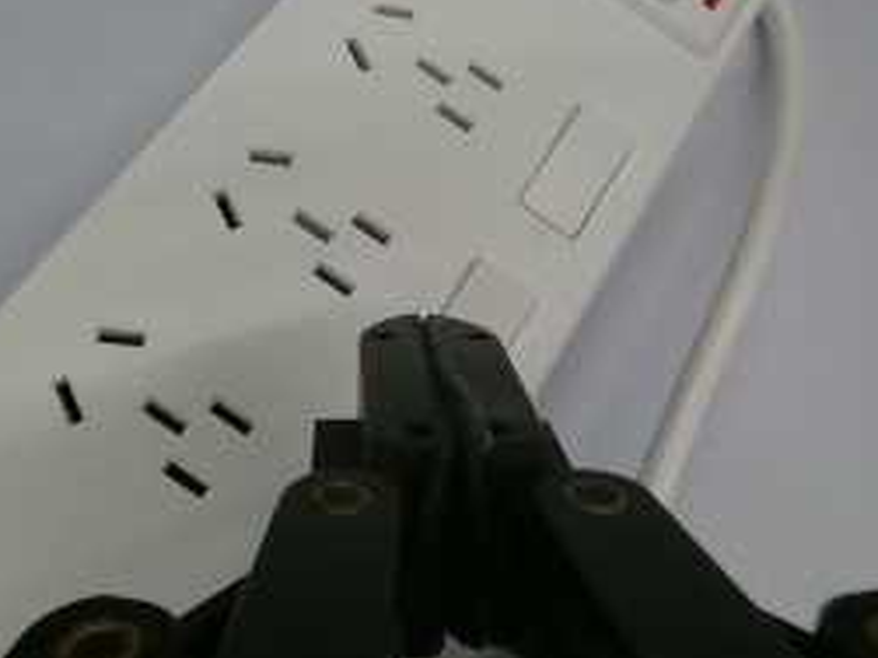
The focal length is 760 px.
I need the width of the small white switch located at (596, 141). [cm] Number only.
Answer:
1.4
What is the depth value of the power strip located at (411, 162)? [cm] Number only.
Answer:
14.8
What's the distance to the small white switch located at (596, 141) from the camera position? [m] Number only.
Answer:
0.156
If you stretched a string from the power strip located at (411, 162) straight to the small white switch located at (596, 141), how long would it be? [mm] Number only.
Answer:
40
